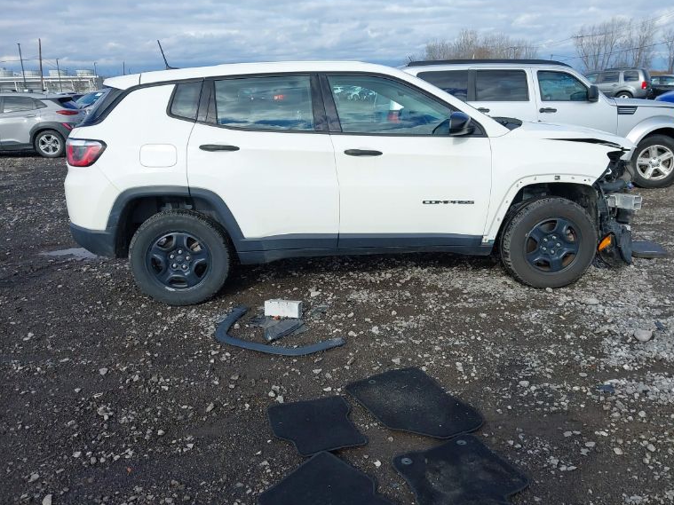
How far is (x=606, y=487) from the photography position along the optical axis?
107 inches

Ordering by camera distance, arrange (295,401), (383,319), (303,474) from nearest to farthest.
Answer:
(303,474)
(295,401)
(383,319)

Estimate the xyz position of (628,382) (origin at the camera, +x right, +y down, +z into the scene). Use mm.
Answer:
(1799, 801, 3610)

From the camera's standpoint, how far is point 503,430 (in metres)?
3.18

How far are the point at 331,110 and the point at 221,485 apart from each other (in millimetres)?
2970

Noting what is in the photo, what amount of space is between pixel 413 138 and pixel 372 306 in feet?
4.58

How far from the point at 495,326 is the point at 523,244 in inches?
34.9

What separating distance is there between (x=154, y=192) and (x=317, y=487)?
8.98ft

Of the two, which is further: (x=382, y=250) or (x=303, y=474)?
(x=382, y=250)

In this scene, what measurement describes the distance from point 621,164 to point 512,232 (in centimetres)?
141

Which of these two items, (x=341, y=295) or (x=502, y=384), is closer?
(x=502, y=384)

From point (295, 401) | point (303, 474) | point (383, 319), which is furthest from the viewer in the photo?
point (383, 319)

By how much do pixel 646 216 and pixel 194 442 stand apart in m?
6.77

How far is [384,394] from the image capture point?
356cm

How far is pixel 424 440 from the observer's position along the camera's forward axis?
10.3 feet

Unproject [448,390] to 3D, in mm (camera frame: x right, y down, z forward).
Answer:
(685, 847, 3590)

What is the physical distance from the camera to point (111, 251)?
4782mm

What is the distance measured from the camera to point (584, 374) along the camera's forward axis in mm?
3713

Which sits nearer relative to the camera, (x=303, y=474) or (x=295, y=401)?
(x=303, y=474)

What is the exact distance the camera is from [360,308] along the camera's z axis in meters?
4.79

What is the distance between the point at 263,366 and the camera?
12.9 feet

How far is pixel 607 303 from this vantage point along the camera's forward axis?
188 inches

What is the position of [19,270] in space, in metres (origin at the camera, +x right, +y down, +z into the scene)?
(-3.20, 0.18, 5.98)
